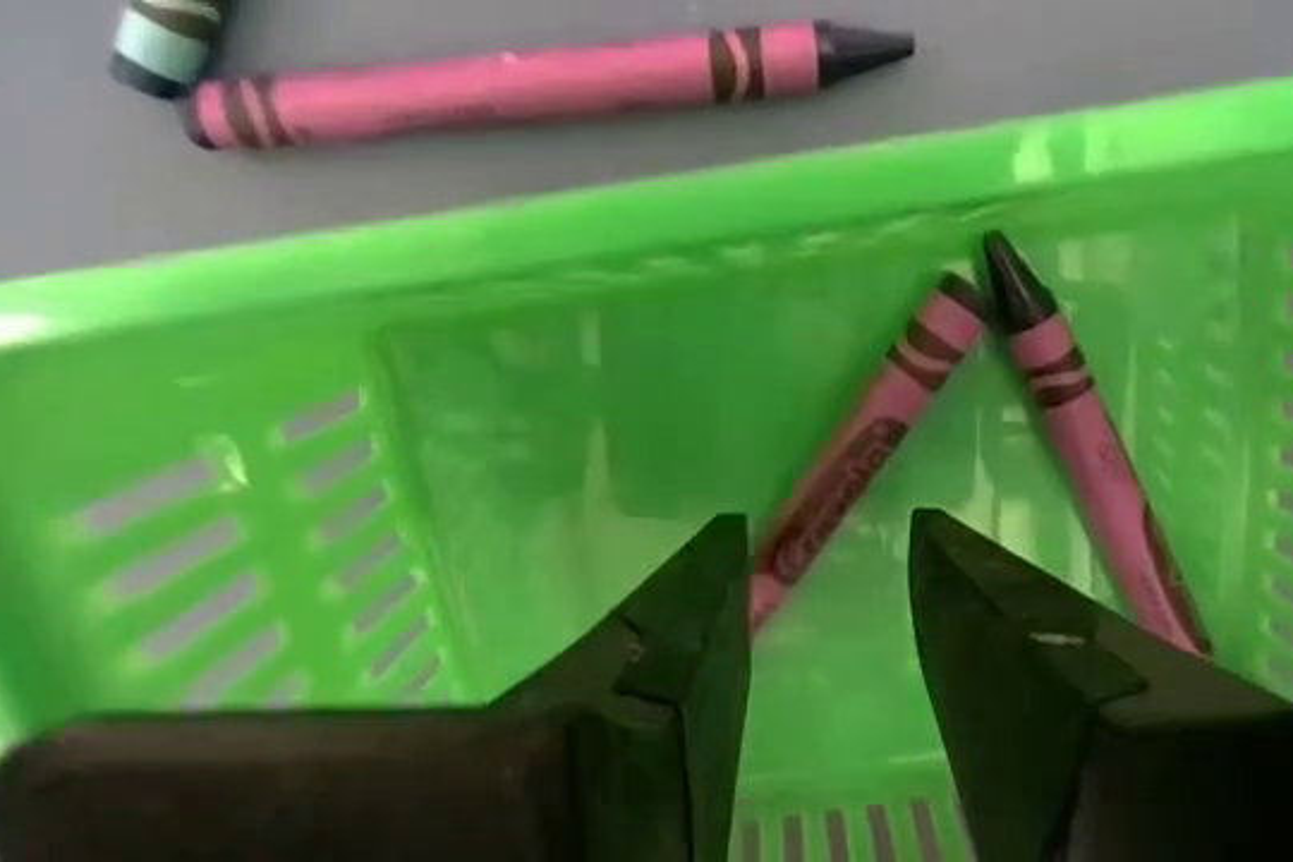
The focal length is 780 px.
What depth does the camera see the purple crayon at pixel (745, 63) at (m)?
0.094 m
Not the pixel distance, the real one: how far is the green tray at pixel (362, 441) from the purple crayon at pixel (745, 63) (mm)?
71 mm
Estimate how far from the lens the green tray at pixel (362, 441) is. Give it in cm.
10.6 cm
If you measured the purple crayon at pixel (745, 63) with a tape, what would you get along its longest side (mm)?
92 mm
